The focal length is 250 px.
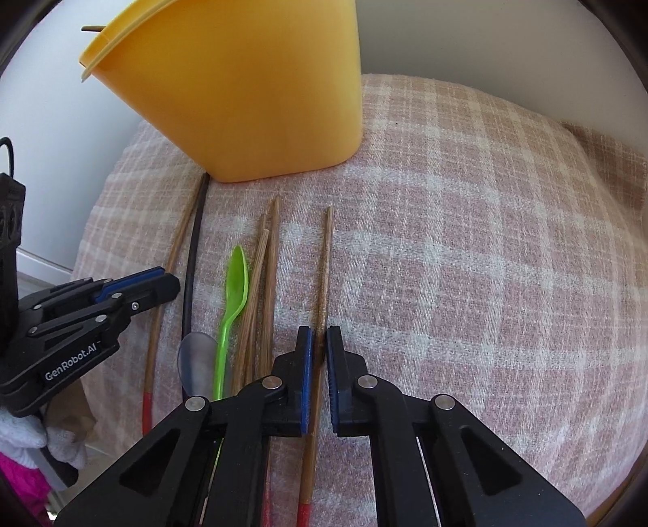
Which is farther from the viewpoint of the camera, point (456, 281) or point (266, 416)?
point (456, 281)

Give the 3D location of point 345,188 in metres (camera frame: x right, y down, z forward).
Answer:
(0.015, -0.049, 0.144)

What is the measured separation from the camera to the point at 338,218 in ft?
0.460

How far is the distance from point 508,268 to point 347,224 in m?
0.097

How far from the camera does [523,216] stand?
0.376 ft

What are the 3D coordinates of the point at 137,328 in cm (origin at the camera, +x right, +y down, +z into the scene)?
(-14.0, 4.5, 15.1)

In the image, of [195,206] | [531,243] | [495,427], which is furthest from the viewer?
[195,206]

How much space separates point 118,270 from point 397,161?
24.8cm

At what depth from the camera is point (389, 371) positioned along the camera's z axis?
0.111 metres

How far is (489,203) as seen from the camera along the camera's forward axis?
0.403ft

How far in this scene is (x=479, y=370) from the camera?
0.326 feet

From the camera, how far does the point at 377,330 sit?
11.8 cm

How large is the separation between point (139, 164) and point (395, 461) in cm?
33.1

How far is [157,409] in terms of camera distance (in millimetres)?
129

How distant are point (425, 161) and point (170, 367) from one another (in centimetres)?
21.6

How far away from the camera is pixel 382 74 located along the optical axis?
7.03 inches

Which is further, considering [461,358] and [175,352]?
[175,352]

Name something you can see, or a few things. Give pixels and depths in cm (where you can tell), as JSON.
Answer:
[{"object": "clear spoon", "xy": [197, 361]}, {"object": "pink plaid cloth", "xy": [466, 251], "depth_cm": 11.8}, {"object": "green spoon", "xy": [234, 292], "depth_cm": 13.5}, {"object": "black chopstick", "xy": [193, 251], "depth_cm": 15.5}, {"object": "tall yellow holder", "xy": [251, 93], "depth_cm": 8.7}]
